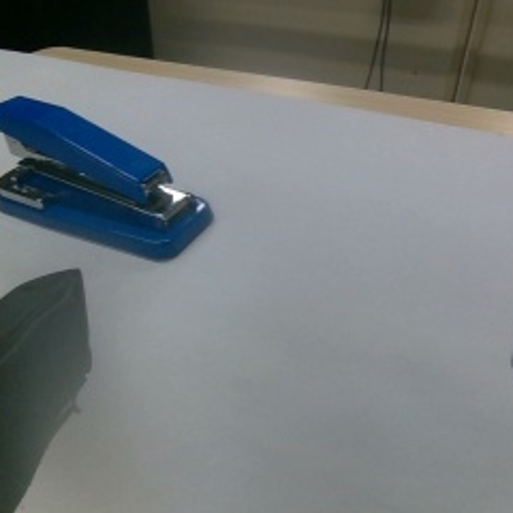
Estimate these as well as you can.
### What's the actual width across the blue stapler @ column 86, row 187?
Approximately 5.7 cm

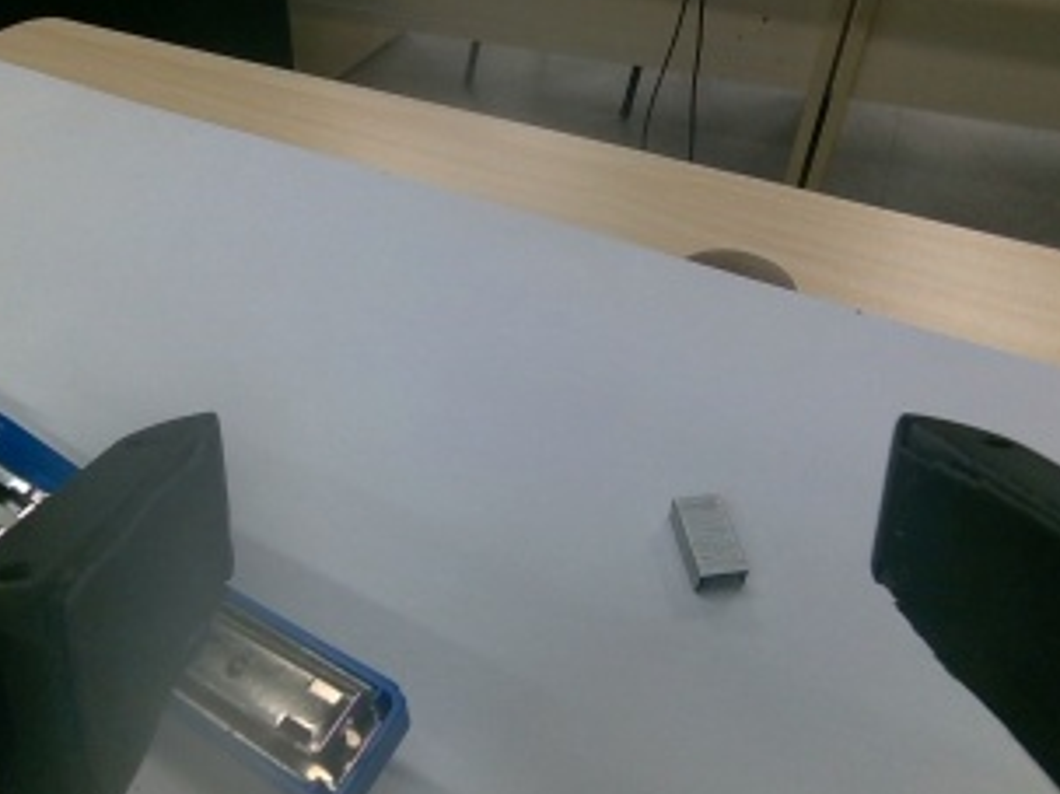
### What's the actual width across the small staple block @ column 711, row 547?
Approximately 1.4 cm

